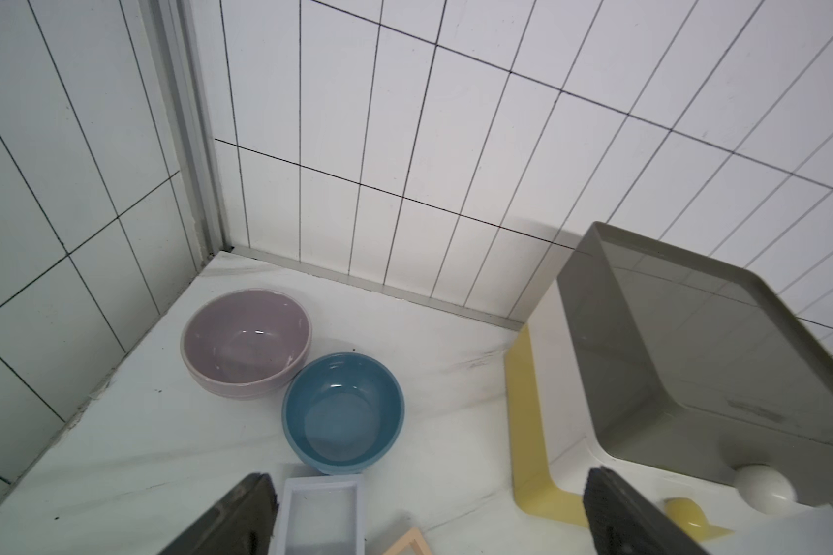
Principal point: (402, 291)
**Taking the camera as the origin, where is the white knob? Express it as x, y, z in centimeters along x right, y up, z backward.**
[22.7, -11.9, -21.5]

